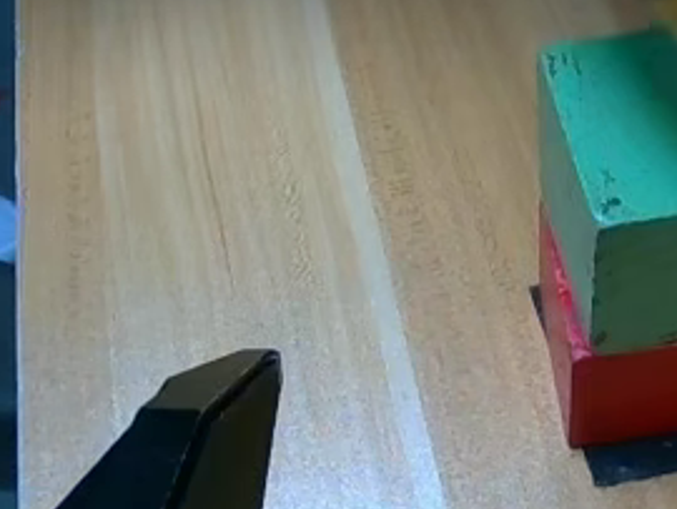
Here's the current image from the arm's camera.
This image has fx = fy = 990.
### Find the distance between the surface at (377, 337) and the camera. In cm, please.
Estimated at 23.4 centimeters.

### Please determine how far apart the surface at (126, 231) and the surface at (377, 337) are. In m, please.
Straight line: 0.074 meters.

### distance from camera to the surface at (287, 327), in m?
Close to 0.240 meters.

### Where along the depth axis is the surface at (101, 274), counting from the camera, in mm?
Maybe 257 millimeters.

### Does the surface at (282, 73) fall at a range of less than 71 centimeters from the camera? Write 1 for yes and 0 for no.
1

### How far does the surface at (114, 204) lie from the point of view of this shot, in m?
Maybe 0.270 meters.

